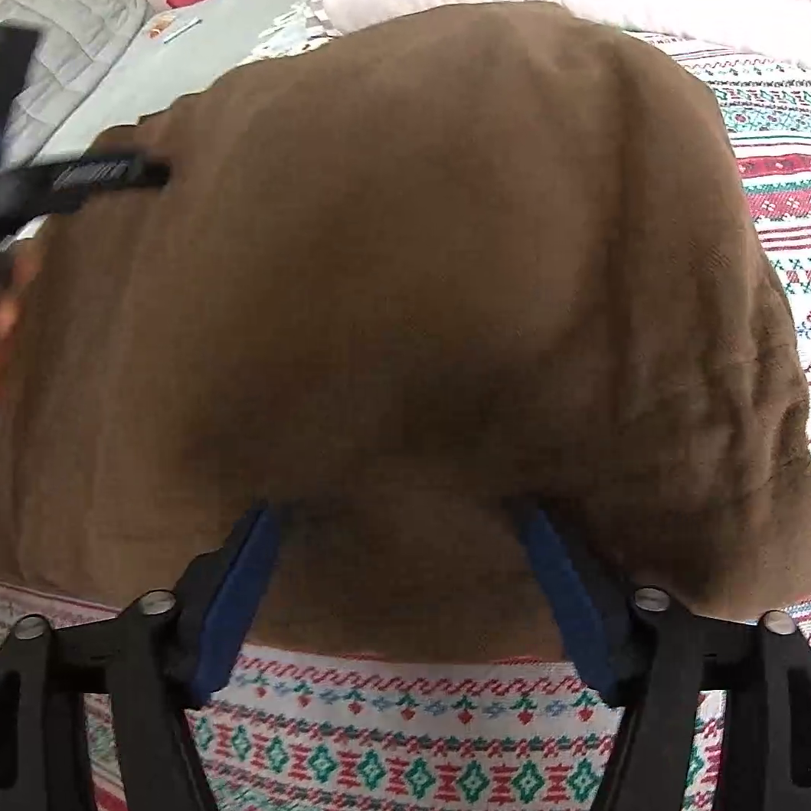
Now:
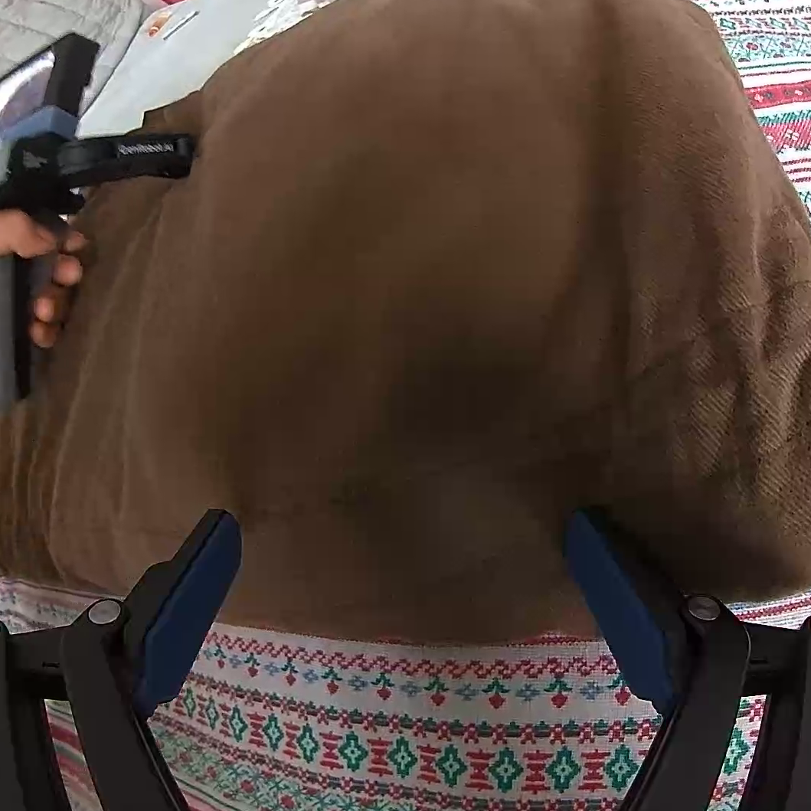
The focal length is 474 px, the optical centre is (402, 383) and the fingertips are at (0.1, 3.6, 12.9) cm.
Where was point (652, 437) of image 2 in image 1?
[641, 475]
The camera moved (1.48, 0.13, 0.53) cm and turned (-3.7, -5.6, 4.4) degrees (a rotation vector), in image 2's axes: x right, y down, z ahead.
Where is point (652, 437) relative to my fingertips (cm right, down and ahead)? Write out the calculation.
In image 1: (641, 475)
Lens distortion: too large to triangulate
Depth by eye ≈ 7.9 cm
Right of the camera ≈ 4.7 cm
Down from the camera ≈ 1.0 cm
From the fingertips = (right, down, depth) − fingertips = (4.7, 1.0, 7.9) − (0.1, 3.6, 12.9) = (4.6, -2.6, -5.0) cm
Between the fingers? no
